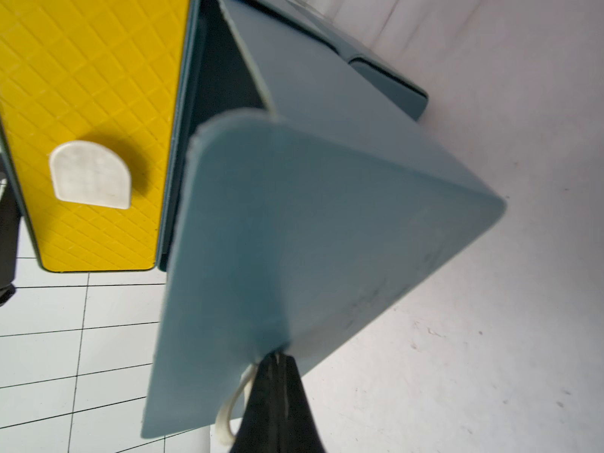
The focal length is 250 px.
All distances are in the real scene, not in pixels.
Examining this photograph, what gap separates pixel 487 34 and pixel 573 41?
42 mm

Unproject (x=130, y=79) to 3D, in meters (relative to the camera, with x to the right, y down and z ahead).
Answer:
(-0.080, -0.064, 0.111)

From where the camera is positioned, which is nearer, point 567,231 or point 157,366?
point 157,366

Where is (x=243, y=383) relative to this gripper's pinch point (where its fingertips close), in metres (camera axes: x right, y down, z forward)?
(-0.015, 0.006, 0.002)

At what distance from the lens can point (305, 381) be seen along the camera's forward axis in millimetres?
275

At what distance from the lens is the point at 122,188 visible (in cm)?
13.1

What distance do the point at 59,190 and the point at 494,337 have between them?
237 mm

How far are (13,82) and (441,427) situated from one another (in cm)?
27.5

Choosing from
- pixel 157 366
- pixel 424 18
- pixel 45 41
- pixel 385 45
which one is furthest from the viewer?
pixel 385 45

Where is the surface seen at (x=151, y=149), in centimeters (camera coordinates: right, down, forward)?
(-8.3, -3.9, 13.2)

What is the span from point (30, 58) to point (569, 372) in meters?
0.26

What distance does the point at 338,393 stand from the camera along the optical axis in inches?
9.21

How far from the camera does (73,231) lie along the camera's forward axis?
0.478 ft

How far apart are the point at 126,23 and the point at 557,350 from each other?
22.8 centimetres

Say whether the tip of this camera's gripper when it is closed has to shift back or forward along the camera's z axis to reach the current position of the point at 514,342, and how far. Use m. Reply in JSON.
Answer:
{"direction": "forward", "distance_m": 0.040}

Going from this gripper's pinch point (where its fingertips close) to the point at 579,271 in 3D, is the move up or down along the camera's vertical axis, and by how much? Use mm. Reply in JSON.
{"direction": "up", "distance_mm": 33}

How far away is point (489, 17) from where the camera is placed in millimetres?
154

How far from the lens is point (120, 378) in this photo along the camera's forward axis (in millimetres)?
505

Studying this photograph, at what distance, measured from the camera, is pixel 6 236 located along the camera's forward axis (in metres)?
0.14

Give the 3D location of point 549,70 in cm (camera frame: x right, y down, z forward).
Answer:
(11.6, -6.9, 13.1)

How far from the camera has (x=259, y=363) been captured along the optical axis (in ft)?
0.30

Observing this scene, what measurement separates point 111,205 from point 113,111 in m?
0.05

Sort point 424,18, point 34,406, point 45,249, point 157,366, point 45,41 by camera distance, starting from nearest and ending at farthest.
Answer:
point 157,366 → point 45,41 → point 45,249 → point 424,18 → point 34,406

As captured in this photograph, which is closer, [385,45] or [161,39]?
[161,39]

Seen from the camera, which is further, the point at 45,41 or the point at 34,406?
the point at 34,406

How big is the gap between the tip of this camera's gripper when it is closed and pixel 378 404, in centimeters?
14.3

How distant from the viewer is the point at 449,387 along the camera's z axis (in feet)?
0.52
